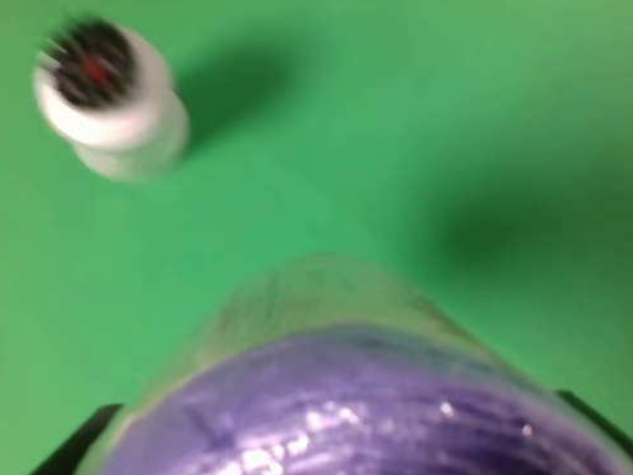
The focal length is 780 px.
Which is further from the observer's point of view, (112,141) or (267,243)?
(267,243)

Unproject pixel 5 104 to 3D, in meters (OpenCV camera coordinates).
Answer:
(-0.141, -0.060, 0.354)

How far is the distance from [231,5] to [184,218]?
10.2 cm

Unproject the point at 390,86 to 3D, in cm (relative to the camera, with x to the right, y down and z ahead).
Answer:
(3.5, -7.2, 37.5)

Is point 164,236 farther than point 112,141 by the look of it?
Yes

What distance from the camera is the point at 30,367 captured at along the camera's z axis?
0.354 metres

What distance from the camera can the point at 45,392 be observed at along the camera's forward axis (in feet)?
1.163

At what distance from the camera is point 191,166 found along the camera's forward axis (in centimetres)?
36.2

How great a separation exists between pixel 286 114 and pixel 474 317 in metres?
0.131

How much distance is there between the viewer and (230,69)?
1.200ft

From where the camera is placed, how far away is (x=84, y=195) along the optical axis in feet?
1.174

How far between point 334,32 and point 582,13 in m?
0.121

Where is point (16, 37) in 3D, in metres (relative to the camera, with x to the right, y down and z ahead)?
(-0.136, -0.090, 0.355)

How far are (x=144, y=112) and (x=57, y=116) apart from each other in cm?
2.9

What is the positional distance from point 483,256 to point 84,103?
20.2 cm

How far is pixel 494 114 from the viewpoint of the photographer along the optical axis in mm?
380

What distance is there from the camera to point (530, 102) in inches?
15.07

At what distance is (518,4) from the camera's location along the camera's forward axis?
15.15 inches

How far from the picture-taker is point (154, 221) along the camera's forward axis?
361 mm

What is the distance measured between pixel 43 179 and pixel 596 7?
0.276 m
